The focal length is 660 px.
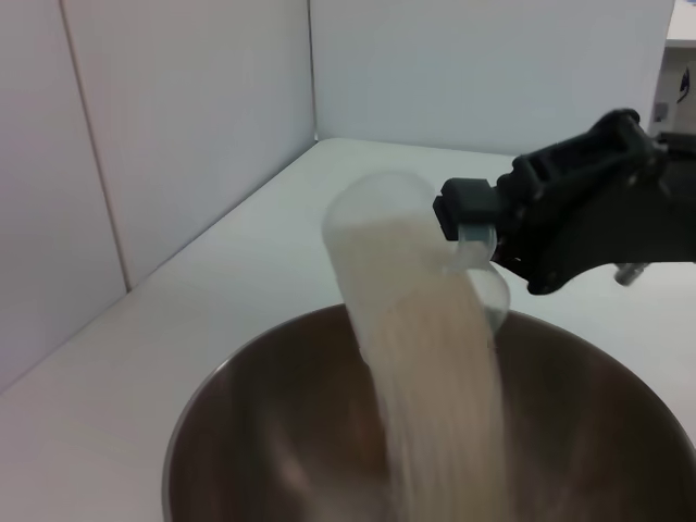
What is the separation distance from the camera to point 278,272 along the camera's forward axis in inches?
22.83

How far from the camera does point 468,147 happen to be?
804 millimetres

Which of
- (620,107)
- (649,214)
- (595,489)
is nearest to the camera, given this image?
(649,214)

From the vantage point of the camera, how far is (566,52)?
27.94 inches

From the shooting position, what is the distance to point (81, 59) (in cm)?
46.8

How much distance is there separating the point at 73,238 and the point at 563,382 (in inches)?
14.03

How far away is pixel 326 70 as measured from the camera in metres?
0.82

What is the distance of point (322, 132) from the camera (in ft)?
2.84

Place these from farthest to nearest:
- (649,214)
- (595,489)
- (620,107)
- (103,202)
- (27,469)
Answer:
(620,107) > (103,202) > (27,469) > (595,489) > (649,214)

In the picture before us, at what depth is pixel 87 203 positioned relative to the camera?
0.50 meters

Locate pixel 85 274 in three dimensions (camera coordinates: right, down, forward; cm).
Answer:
(-19.6, 0.8, 51.1)

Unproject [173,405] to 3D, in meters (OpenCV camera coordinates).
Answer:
(-0.110, 0.093, 0.440)

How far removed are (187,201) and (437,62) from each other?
0.34 m

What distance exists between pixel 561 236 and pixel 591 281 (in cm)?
29.1

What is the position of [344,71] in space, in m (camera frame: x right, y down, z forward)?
(0.004, -0.236, 0.812)

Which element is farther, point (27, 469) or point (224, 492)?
point (27, 469)

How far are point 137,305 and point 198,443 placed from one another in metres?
0.29

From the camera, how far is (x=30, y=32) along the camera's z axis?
16.72 inches

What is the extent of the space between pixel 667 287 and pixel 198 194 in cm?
41.6

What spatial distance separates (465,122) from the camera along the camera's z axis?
0.79 m

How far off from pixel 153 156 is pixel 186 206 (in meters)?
0.07

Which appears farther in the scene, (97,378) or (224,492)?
(97,378)

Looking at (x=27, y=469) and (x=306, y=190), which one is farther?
(x=306, y=190)
